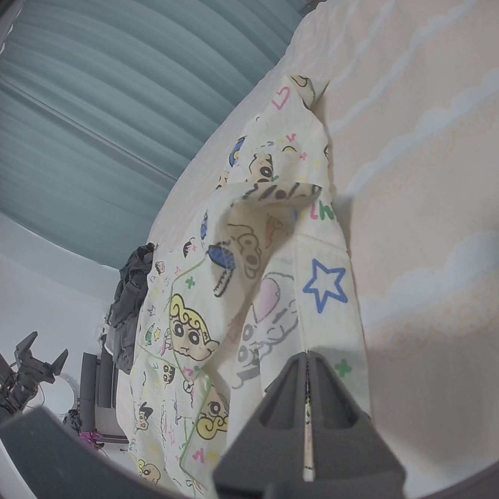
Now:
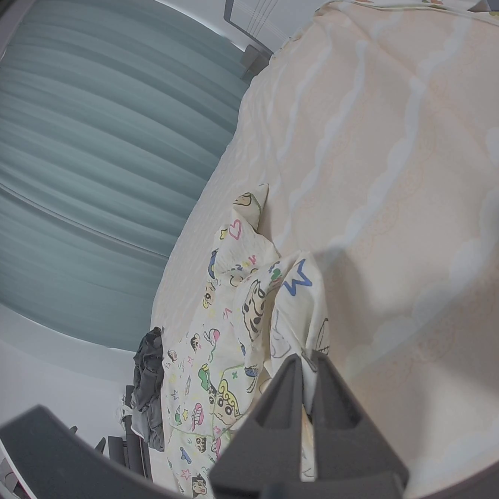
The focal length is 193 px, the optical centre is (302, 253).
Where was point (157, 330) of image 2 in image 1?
[150, 246]
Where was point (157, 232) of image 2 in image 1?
[173, 153]
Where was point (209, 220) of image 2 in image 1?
[235, 132]
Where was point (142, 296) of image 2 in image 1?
[145, 217]
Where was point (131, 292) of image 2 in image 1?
[134, 211]
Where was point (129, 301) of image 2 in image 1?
[131, 221]
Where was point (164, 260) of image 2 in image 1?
[174, 184]
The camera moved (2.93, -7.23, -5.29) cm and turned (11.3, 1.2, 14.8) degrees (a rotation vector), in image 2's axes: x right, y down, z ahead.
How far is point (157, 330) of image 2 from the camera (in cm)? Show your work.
Same point in image 1: (150, 246)
Lens distortion: too large to triangulate
Depth ≈ 65.0 cm
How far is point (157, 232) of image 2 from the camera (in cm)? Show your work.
Same point in image 1: (173, 153)
Lens distortion: too large to triangulate
Depth ≈ 135.4 cm
